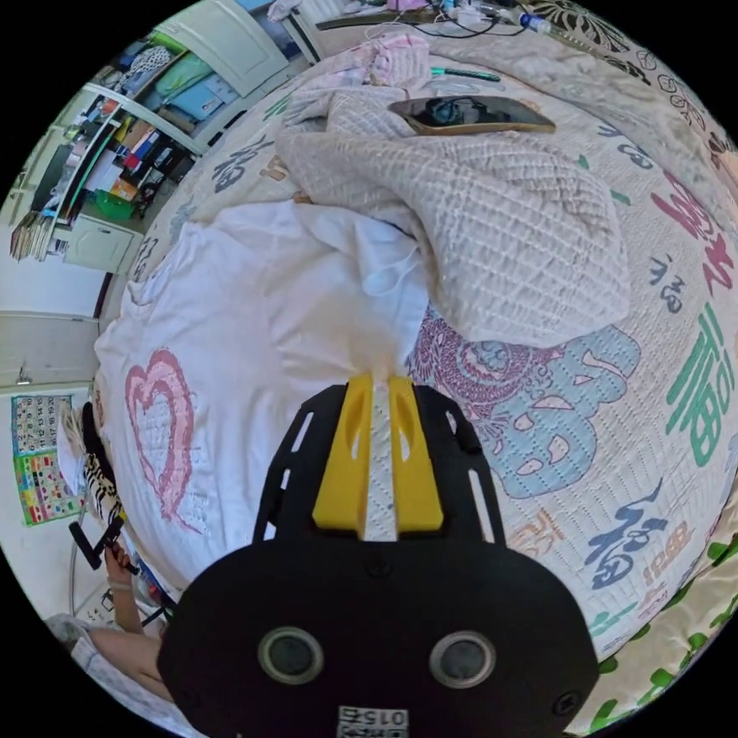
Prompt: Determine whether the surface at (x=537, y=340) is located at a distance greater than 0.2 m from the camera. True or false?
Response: false

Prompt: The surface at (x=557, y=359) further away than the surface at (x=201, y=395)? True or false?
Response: false

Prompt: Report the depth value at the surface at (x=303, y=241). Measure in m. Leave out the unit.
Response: 0.183

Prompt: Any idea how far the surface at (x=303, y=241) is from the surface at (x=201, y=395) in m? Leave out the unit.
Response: 0.184

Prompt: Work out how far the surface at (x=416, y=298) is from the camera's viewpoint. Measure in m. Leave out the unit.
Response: 0.153

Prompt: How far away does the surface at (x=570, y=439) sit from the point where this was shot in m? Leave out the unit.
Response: 0.121

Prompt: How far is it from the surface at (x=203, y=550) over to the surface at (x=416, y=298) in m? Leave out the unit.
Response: 0.403

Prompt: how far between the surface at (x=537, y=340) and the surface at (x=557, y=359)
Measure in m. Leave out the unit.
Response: 0.038

